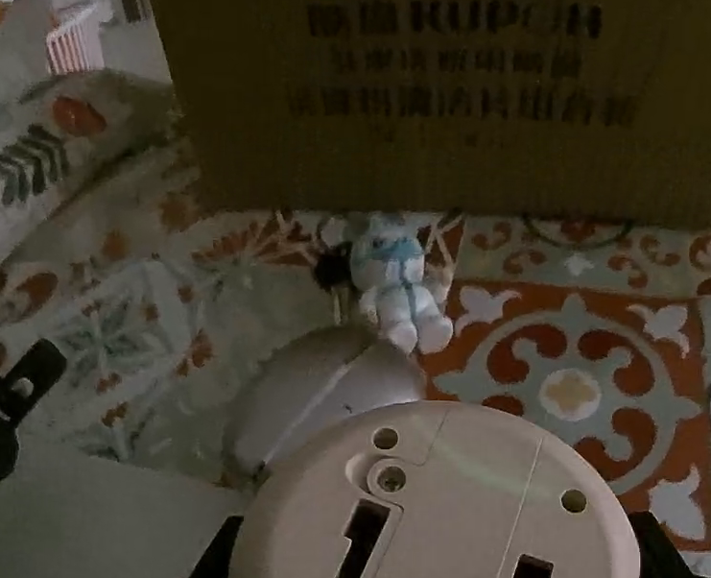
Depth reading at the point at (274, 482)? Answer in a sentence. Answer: The depth is 9.3cm.
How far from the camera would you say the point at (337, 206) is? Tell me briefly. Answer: Estimated at 26.1cm.
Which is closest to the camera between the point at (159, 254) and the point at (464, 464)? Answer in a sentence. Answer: It's the point at (464, 464).
